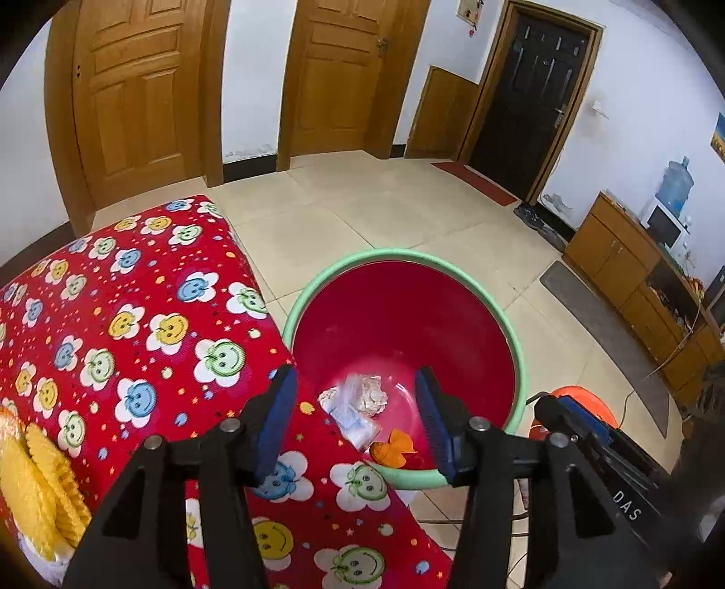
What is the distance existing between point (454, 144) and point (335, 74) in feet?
4.786

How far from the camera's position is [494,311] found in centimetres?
28.9

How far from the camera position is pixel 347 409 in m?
0.376

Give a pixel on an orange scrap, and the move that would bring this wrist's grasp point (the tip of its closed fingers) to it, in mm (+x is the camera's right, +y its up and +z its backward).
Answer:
[393,449], offset (51, -188, -242)

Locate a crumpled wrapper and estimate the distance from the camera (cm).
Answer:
(374,394), 40.8 cm

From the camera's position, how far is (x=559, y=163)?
1.693m

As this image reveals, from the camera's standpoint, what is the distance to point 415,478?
16.6cm

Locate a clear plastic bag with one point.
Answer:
[351,410]

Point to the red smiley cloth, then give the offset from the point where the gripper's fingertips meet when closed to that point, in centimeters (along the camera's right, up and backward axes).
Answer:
(136,317), offset (-18.4, 2.0, -4.5)

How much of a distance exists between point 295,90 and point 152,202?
1.037m

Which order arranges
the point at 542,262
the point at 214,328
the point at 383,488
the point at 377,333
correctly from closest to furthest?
the point at 383,488 → the point at 214,328 → the point at 377,333 → the point at 542,262

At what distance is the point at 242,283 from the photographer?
22.0 cm

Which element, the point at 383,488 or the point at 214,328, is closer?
the point at 383,488

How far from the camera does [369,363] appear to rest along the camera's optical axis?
45.1cm

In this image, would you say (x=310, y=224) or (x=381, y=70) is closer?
(x=310, y=224)

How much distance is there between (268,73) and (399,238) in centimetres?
116.3

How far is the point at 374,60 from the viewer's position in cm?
148.3

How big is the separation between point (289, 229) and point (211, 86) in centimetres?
89.8

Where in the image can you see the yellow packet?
[41,494]

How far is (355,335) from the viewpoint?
385 mm

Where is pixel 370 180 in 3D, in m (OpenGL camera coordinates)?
(0.075, 0.787, -1.721)

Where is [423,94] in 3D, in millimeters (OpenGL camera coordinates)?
(512, 1633, -1732)
